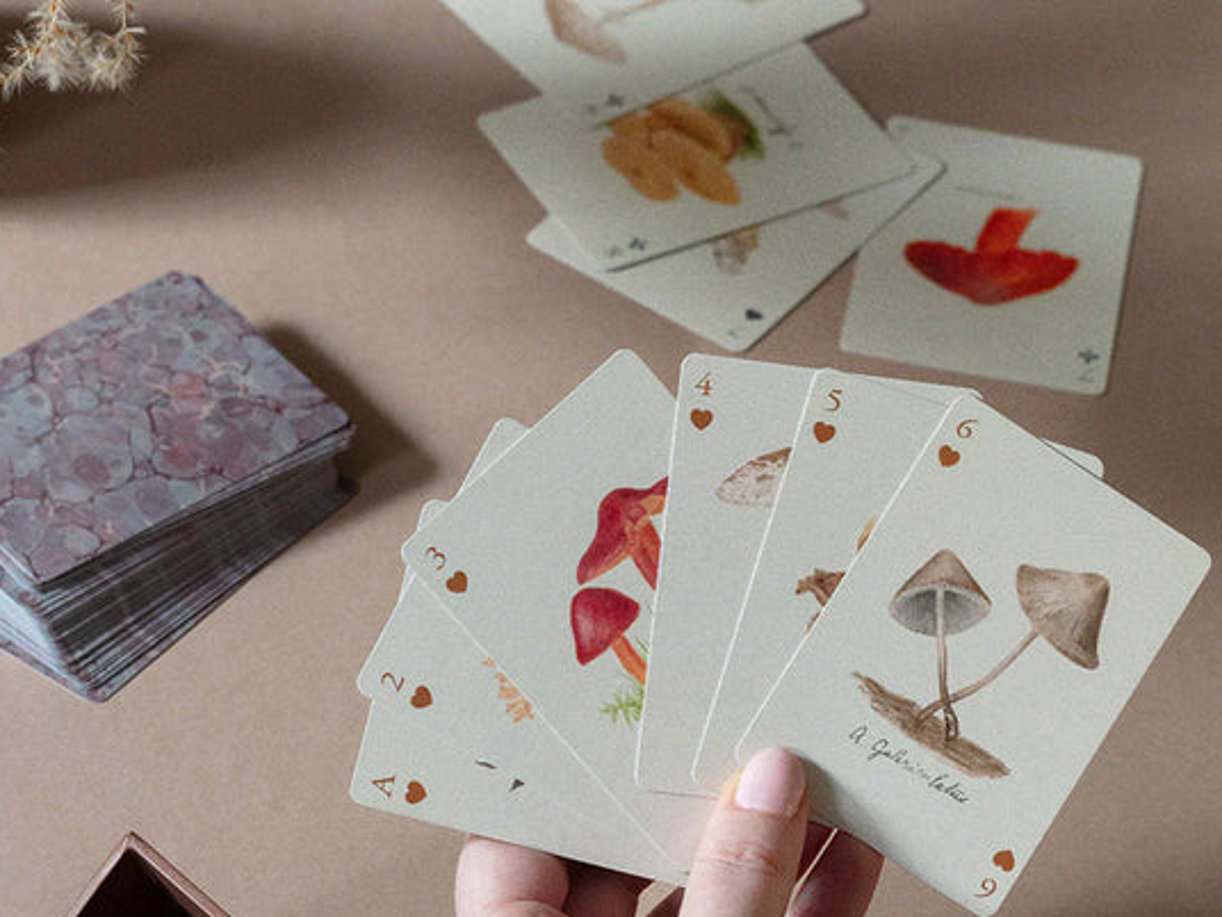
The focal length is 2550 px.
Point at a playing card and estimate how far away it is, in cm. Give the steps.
Location: (573, 575)
Edge pixels: (555, 411), (673, 863)
Apparent span = √((673 − 555)² + (863 − 411)²) = 467 px
True span ≈ 9.9 cm
Distance = focal length × true span ÷ apparent span = 2550 × 9.9 ÷ 467 = 54.1 cm
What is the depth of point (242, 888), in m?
0.565
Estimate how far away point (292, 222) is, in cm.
68.8
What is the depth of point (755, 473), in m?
0.538
